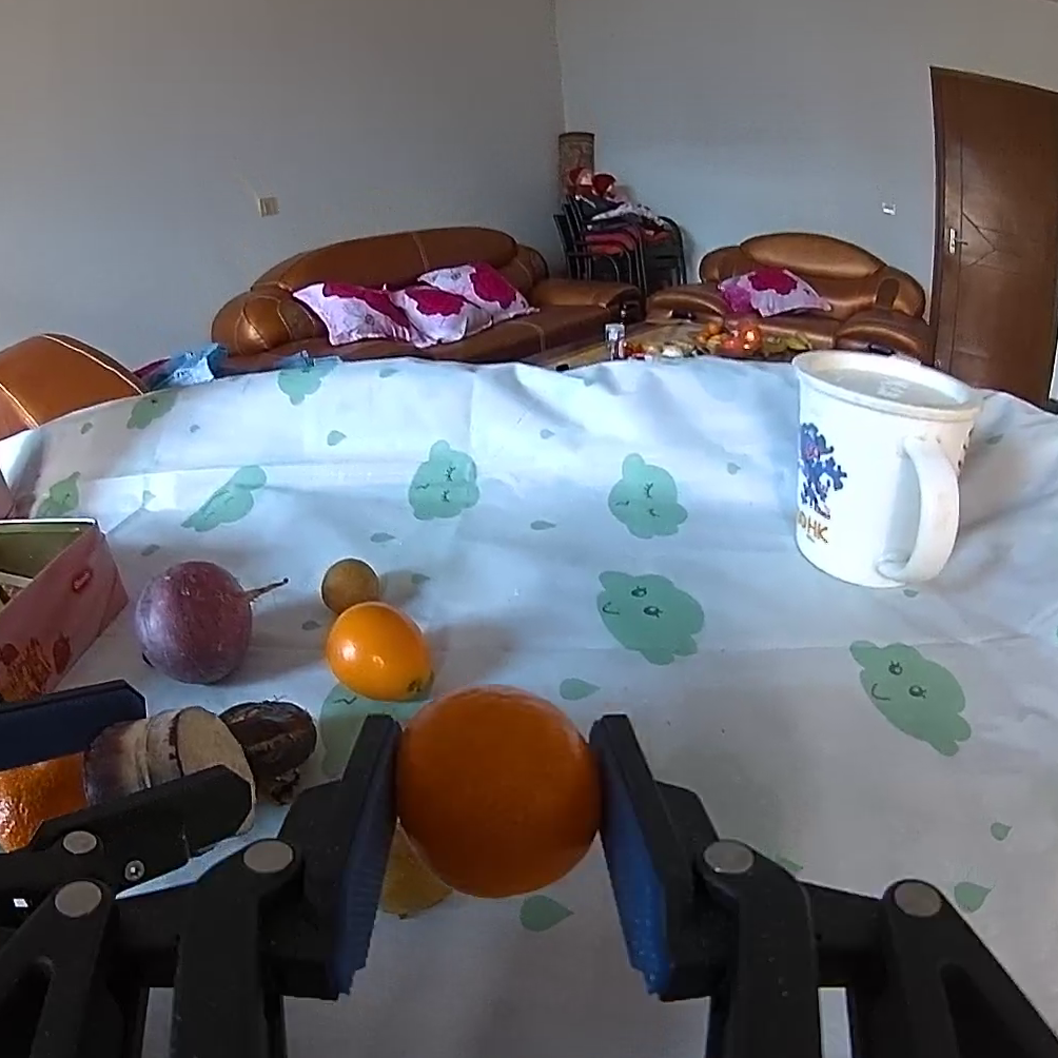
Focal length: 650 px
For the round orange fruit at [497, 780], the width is 34 millimetres.
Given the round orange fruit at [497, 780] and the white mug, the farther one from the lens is the white mug.
